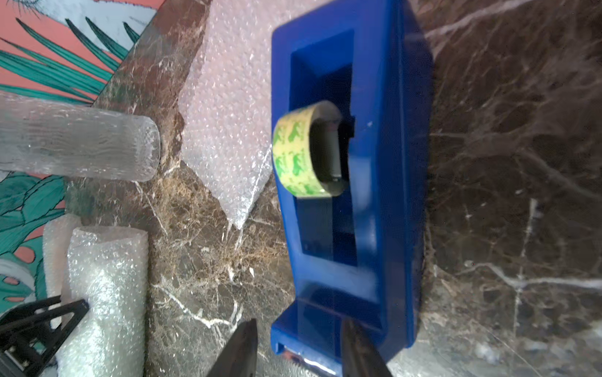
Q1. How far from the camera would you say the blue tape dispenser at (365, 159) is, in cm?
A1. 9 cm

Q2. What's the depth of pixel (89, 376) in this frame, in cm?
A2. 29 cm

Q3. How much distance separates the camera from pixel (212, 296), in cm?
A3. 25 cm

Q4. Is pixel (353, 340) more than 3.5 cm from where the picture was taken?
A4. yep

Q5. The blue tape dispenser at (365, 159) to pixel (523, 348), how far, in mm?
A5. 113 mm

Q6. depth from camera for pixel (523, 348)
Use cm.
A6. 11 cm

